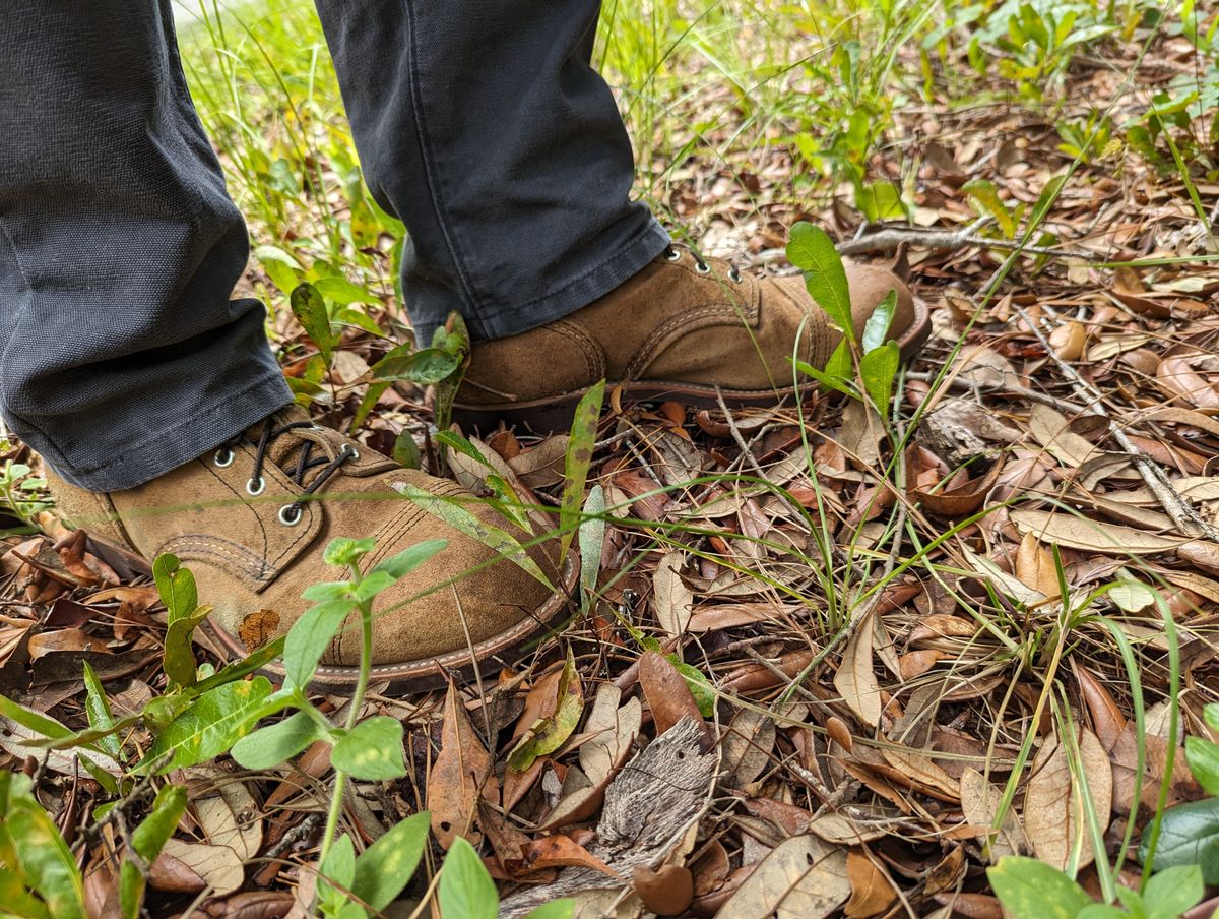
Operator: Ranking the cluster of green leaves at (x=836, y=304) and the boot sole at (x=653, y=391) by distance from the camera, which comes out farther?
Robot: The boot sole, by depth.
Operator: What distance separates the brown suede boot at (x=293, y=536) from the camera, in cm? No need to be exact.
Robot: About 51 cm from the camera.
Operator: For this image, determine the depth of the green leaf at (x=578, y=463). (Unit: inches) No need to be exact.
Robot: Somewhere near 19 in.
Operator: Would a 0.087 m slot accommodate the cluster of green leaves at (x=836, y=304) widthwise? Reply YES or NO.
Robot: YES
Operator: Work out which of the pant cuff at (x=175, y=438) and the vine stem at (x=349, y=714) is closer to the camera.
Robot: The vine stem is closer.
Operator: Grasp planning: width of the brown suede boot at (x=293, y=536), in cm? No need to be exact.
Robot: I'd say 12 cm.
